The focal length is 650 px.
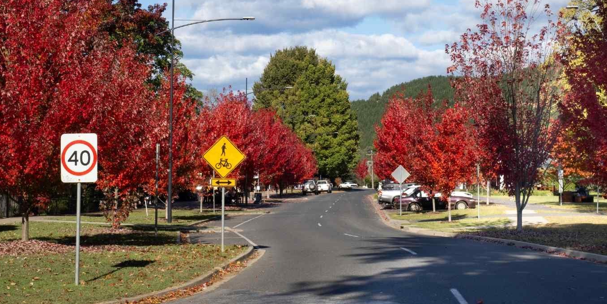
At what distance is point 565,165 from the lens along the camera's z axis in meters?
37.9

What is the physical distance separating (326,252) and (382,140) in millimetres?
34369

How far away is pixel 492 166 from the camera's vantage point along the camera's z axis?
78.9 ft

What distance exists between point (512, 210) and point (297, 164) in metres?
40.2

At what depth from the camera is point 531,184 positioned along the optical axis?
23.8 meters

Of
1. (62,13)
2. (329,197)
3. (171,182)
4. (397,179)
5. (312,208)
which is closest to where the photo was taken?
(62,13)

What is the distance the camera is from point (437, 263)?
1477 cm

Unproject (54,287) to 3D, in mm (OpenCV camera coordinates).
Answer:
(-4224, 2295, 11034)

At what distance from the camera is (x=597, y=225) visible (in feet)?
86.8

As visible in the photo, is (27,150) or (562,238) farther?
(562,238)

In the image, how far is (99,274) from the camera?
41.6ft

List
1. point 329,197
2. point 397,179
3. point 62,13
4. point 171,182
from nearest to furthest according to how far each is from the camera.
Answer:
point 62,13 → point 171,182 → point 397,179 → point 329,197

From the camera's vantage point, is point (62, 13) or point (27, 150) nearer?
point (27, 150)

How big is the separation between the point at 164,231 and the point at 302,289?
15786 mm

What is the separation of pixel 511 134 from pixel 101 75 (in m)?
14.1

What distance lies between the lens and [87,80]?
16.5 m

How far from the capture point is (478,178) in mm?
34208

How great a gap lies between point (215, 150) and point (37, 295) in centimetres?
821

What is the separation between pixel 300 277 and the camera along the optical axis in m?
13.0

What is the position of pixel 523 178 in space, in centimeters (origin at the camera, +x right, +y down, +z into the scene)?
(798, 97, 2350)

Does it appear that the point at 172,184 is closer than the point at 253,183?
Yes

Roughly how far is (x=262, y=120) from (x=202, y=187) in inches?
801

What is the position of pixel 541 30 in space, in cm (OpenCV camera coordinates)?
(870, -442, 2362)
